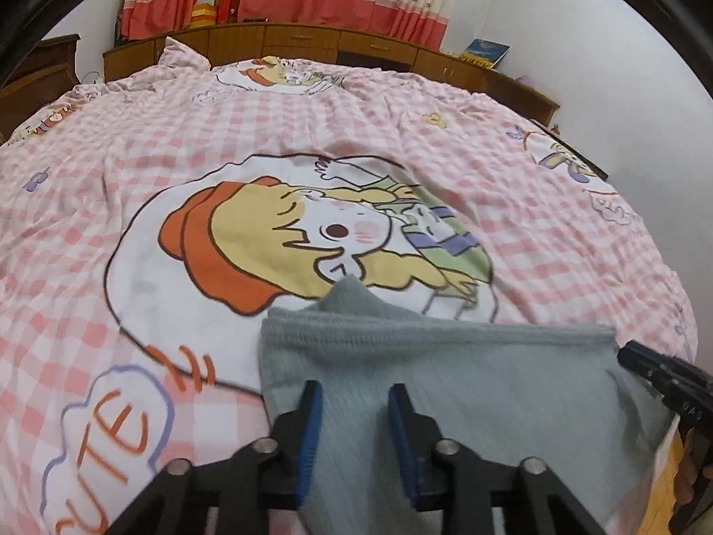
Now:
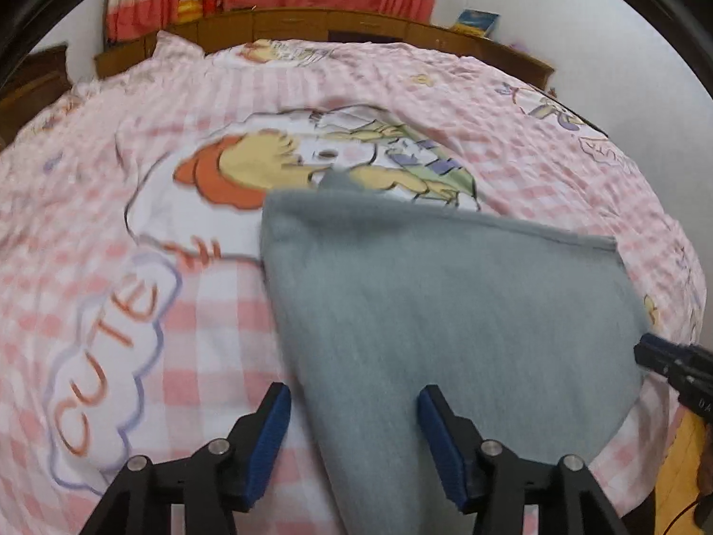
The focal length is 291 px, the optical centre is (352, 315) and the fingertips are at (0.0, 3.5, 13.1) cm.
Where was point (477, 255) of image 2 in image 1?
[492, 381]
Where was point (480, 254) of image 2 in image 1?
[496, 379]
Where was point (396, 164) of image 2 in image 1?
[412, 247]
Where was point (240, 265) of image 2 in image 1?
[240, 399]
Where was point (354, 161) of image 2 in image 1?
[366, 245]
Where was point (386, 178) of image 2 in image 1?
[401, 269]
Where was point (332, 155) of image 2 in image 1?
[342, 233]
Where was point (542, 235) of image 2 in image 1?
[552, 342]
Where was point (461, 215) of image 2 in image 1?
[479, 337]
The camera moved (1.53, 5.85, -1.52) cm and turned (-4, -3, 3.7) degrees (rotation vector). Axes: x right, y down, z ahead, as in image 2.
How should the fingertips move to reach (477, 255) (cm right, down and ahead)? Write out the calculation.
Same point in image 1: (492, 381)
Lens distortion: too large to triangulate
Estimated depth ≈ 15.6 cm
Right of the camera ≈ 7.3 cm
Down from the camera ≈ -3.5 cm
Offset = (right, down, depth) - fingertips = (7.3, -3.5, 15.6) - (0.0, 3.5, 13.1) = (7.3, -7.0, 2.5) cm
Between the fingers? no
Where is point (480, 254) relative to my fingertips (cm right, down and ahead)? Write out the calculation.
Same point in image 1: (496, 379)
Lens distortion: too large to triangulate
Estimated depth ≈ 15.6 cm
Right of the camera ≈ 7.5 cm
Down from the camera ≈ -3.6 cm
Offset = (right, down, depth) - fingertips = (7.5, -3.6, 15.6) - (0.0, 3.5, 13.1) = (7.5, -7.1, 2.5) cm
Between the fingers? no
